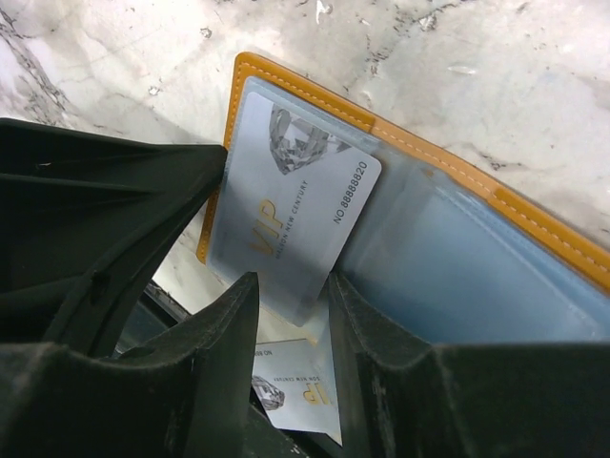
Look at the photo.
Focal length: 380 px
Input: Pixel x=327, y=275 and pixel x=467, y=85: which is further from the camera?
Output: Pixel x=327, y=275.
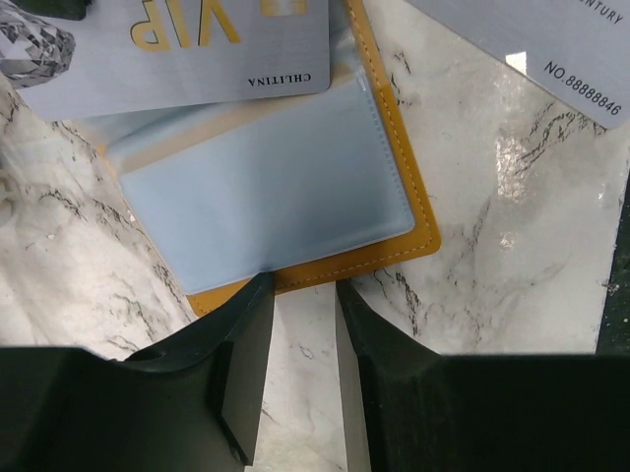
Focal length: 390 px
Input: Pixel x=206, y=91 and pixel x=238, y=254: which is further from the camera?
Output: Pixel x=238, y=254.
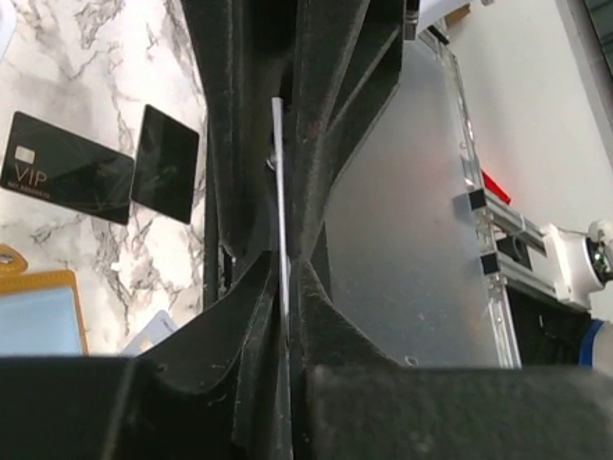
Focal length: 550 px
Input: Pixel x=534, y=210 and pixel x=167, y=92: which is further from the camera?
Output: Pixel x=534, y=210.
